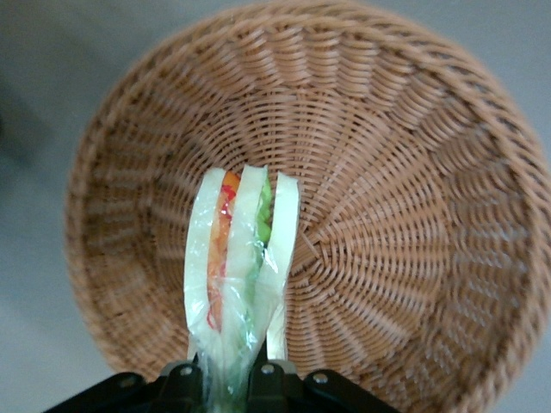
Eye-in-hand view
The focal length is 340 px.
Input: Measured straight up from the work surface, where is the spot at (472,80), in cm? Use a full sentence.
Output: Relative to the work surface, the height of the spot at (472,80) is 5.5 cm.
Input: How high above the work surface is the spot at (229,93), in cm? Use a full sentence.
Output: The spot at (229,93) is 1.8 cm above the work surface.
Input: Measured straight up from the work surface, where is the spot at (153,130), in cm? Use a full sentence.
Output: Measured up from the work surface, the spot at (153,130) is at 3.1 cm.
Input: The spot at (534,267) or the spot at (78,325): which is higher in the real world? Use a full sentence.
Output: The one that's higher is the spot at (534,267).
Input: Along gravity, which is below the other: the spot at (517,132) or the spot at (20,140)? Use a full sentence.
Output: The one that's lower is the spot at (20,140).
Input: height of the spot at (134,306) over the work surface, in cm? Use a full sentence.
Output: Relative to the work surface, the height of the spot at (134,306) is 2.9 cm.
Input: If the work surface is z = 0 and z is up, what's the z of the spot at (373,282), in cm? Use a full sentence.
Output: Relative to the work surface, the height of the spot at (373,282) is 1.7 cm.
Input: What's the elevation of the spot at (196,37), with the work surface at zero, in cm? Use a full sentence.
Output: Measured up from the work surface, the spot at (196,37) is at 5.5 cm.
